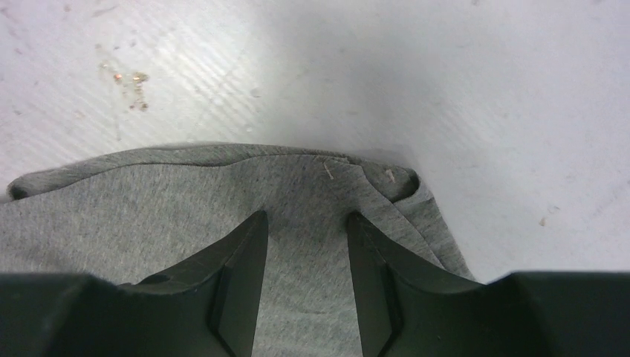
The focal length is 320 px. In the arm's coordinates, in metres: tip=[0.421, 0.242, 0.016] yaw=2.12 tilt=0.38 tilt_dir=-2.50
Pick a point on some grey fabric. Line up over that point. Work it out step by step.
Grey fabric: at (117, 213)
Spot straight below the gripper: (306, 217)
Offset right in the image ≈ -0.089 m
Offset up in the image ≈ 0.000 m
Image right, in the arm's axes = (cos(yaw), sin(yaw)) = (cos(2.12), sin(2.12)) = (-0.522, 0.853)
Image up, in the arm's axes = (-sin(yaw), cos(yaw)) = (-0.853, -0.522)
Move = offset right × image right + offset up × image up = -0.089 × (-0.522, 0.853) + 0.000 × (-0.853, -0.522) = (0.046, -0.076) m
New position = tip + move = (0.421, 0.242) + (0.046, -0.076) = (0.467, 0.166) m
Length of the move = √(0.046² + (-0.076)²) = 0.089 m
Lined up before the move (within 0.02 m)? 0.089 ≥ 0.02, so no
